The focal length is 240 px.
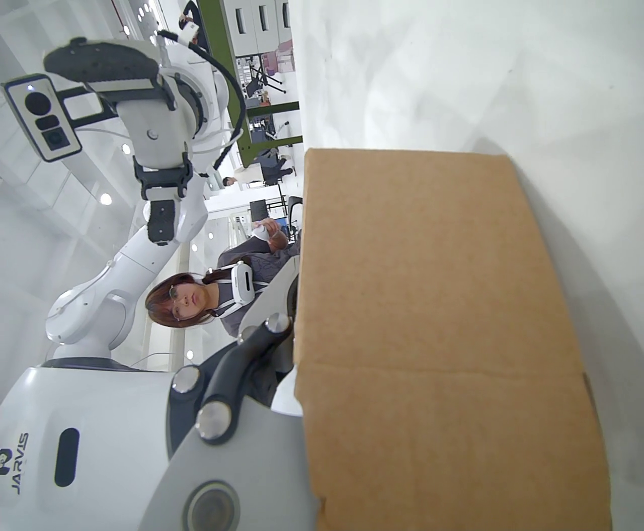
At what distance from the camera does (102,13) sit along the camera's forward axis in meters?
4.377

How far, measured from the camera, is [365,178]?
86 millimetres

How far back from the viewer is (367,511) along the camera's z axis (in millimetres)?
44

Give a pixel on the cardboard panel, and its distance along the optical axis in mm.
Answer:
(433, 312), 61 mm

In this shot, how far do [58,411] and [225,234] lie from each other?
593.4 centimetres

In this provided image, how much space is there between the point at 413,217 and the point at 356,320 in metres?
0.039

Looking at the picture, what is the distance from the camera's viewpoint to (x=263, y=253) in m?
1.048

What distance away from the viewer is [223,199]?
5880 millimetres

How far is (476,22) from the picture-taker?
8.2 centimetres

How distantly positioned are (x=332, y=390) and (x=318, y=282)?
0.088 feet

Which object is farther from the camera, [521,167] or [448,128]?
[448,128]

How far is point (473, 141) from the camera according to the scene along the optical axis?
0.334 feet

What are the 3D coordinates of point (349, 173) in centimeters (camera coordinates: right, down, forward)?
(1.3, -3.0, 8.7)

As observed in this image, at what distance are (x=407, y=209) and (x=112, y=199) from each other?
605.4cm

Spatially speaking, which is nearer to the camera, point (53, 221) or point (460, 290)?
point (460, 290)

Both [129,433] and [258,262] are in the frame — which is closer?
[129,433]

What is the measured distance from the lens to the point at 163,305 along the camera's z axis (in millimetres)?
872

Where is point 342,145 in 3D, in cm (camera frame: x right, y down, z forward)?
(3.6, -13.4, 29.1)
